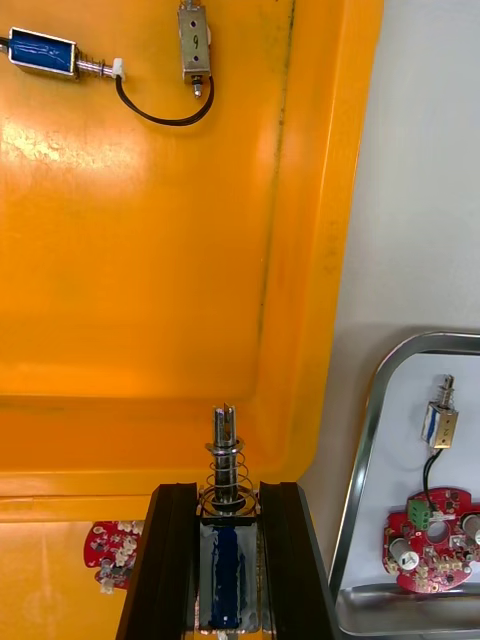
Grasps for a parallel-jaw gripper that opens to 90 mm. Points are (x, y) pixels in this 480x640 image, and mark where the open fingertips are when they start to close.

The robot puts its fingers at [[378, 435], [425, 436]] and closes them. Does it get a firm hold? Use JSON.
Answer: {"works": false, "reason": "finger_hits_object"}

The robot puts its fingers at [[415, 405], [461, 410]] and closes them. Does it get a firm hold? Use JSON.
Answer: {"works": true}

